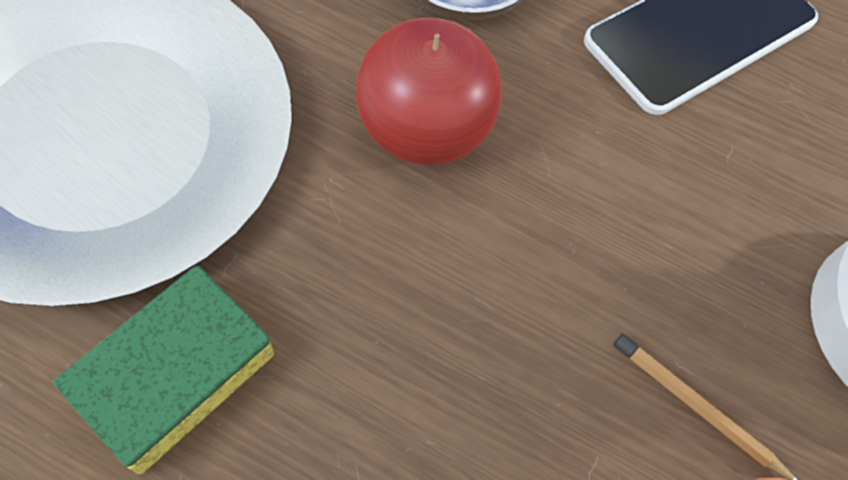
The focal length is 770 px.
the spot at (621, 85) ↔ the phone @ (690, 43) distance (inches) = 2.3
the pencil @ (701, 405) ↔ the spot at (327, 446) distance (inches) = 7.7
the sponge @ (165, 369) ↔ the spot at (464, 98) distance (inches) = 8.0
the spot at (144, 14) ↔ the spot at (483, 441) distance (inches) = 13.0
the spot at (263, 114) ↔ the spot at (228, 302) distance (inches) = 4.9
